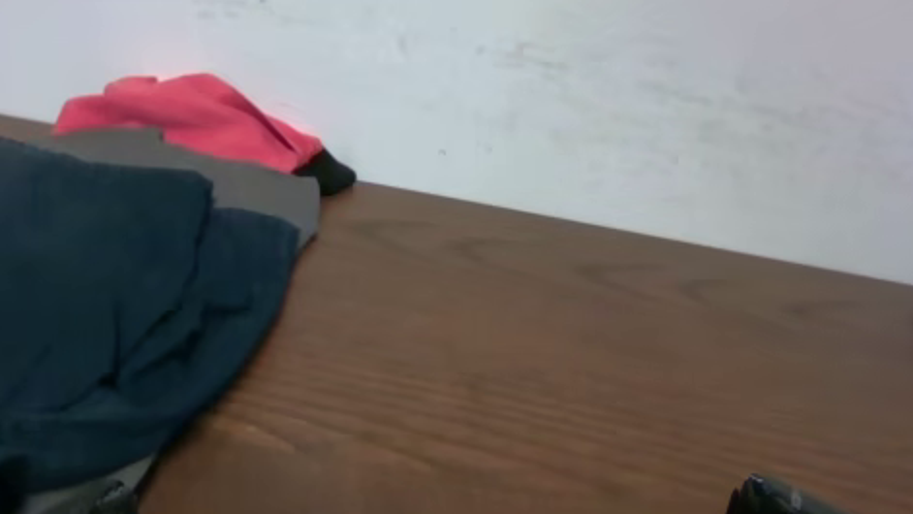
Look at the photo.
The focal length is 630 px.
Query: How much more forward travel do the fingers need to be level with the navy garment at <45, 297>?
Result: Approximately 20.5 cm.
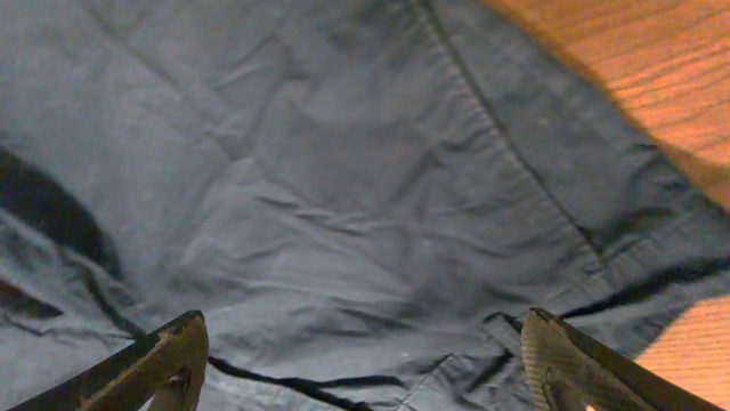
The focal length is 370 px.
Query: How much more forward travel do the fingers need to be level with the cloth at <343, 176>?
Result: Approximately 13.0 cm.
